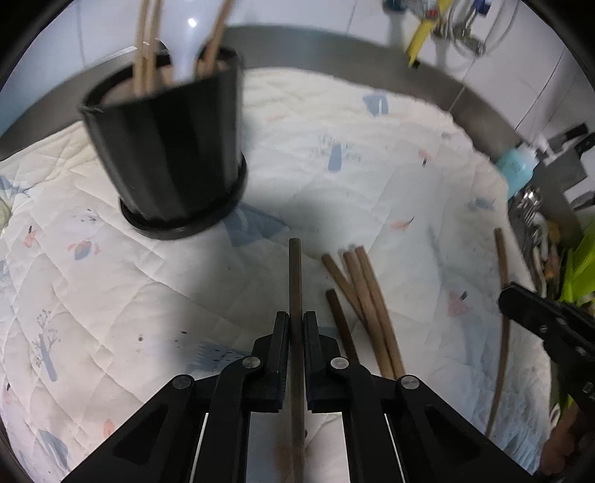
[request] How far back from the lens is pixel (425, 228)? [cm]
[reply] 19.8
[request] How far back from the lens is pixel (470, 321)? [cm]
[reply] 16.2
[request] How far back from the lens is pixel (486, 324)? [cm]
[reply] 16.4
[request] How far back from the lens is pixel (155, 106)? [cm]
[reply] 6.6
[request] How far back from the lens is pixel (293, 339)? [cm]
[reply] 11.6
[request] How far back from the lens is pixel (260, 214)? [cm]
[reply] 17.2
